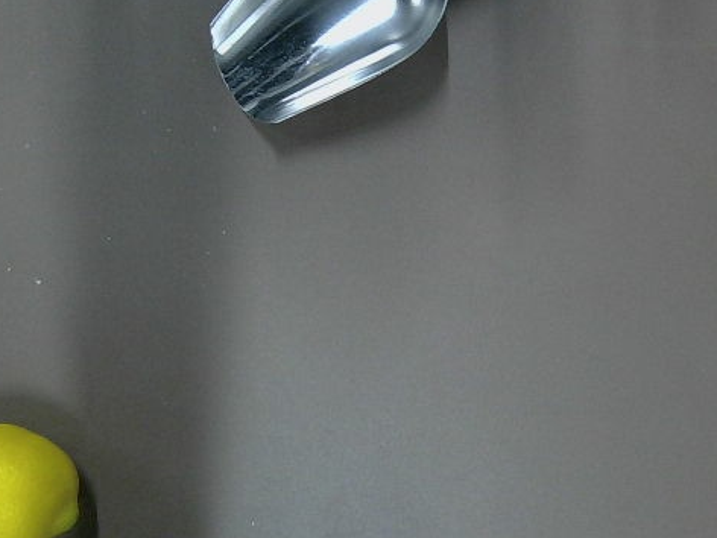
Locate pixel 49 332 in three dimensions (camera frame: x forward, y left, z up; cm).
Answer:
(43.5, 19.0, -3.9)

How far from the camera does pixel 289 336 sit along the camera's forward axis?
43.1 centimetres

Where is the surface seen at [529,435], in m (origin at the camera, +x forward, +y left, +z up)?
(0.429, -0.105, -0.102)

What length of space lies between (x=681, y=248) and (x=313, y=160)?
0.230m

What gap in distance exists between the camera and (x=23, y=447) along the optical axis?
0.394 m

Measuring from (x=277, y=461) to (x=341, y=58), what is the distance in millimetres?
244

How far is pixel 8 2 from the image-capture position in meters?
0.433

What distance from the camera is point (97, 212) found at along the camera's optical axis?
0.433 m

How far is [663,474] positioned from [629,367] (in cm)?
7.0

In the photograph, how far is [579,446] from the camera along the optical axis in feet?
1.404

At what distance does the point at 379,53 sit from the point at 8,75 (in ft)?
0.748

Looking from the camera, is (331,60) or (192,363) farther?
(192,363)

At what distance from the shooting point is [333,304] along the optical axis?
431mm

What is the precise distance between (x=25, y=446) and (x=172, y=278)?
12.4 centimetres

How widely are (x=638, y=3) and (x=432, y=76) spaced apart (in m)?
0.132

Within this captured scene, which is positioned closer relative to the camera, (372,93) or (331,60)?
(331,60)

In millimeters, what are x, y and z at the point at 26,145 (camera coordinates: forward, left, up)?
(434, 203, 76)

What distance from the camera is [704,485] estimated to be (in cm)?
42.7

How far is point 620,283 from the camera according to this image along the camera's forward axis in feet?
1.399

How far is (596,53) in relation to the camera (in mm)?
425
